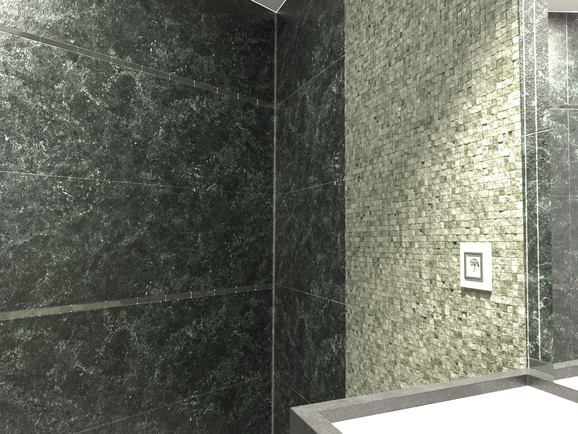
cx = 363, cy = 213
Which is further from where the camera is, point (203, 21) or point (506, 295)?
point (203, 21)

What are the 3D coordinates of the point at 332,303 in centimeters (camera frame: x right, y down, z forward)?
(-14, 42, 228)

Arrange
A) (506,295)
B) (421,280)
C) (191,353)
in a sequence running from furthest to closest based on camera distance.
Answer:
(191,353) > (421,280) > (506,295)

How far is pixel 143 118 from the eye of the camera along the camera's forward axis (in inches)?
94.7

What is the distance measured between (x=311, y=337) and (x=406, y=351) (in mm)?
909

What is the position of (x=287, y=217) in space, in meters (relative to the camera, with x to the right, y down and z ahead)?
(-0.44, 0.03, 2.88)

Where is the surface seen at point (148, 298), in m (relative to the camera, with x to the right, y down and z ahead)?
(-1.05, 0.41, 2.40)

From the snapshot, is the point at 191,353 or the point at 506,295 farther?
the point at 191,353

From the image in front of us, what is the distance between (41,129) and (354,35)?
1364 millimetres

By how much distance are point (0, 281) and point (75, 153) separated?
1.96 feet

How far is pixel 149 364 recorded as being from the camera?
2398 millimetres

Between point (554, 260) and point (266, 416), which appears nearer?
point (554, 260)

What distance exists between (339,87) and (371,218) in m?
0.69

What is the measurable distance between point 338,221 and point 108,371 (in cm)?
125

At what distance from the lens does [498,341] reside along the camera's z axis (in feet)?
4.32

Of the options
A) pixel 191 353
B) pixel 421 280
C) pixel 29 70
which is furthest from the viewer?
pixel 191 353

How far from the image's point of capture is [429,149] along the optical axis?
1.62 meters

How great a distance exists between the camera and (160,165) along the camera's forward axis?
2473 mm

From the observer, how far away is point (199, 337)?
2.63 m

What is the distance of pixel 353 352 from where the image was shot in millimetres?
2070

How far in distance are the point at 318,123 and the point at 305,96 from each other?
0.85ft

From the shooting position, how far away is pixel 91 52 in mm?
2213

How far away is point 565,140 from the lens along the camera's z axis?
1079 mm
